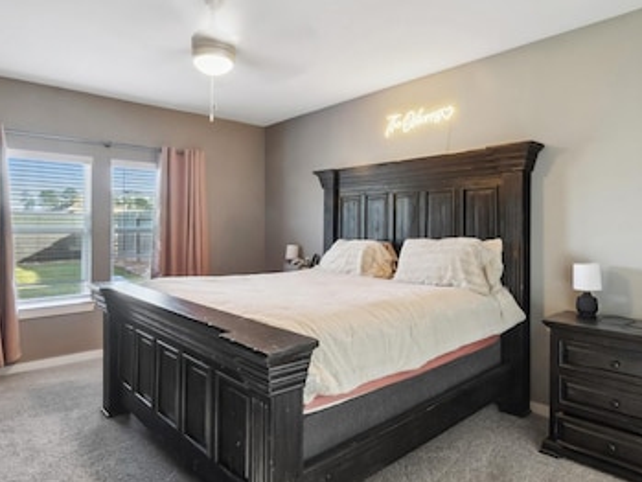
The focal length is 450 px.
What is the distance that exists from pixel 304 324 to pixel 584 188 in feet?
7.17

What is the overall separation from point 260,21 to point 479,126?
1875 mm

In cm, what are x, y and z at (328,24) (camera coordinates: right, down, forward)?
(5, -143, 291)

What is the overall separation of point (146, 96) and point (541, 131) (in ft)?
12.0

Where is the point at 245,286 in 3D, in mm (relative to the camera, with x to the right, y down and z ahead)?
(-534, 314, 3198)

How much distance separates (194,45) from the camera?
112 inches

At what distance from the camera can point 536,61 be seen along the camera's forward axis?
3175 mm

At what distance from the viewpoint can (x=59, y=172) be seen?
437 centimetres

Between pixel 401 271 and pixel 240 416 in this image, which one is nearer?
pixel 240 416

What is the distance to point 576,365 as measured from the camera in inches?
101

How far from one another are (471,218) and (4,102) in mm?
4150

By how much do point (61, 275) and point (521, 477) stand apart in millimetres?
4291

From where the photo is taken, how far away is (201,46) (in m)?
2.83

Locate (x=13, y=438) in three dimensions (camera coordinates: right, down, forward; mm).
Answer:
(-1921, 1232, 2846)

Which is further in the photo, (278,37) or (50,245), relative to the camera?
(50,245)

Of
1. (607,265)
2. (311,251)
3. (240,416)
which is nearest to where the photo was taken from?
(240,416)

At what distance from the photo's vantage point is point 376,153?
4.40 m

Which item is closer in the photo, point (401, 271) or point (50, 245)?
point (401, 271)

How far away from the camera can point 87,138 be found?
439 centimetres

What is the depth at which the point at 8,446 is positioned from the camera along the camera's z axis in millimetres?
2756

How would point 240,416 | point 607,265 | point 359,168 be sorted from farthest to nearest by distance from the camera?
point 359,168
point 607,265
point 240,416

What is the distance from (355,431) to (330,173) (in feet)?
9.43

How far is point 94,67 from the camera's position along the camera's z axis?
3674mm
